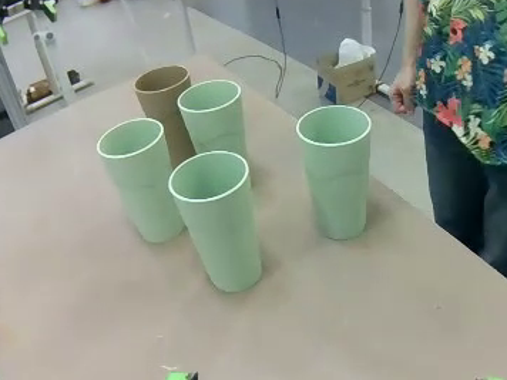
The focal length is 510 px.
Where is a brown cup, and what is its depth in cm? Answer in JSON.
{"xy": [157, 90], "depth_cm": 78.4}
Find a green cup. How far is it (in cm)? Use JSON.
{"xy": [345, 147], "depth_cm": 56.2}
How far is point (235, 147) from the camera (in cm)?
71.0
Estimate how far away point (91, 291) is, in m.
0.658
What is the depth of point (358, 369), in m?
0.533
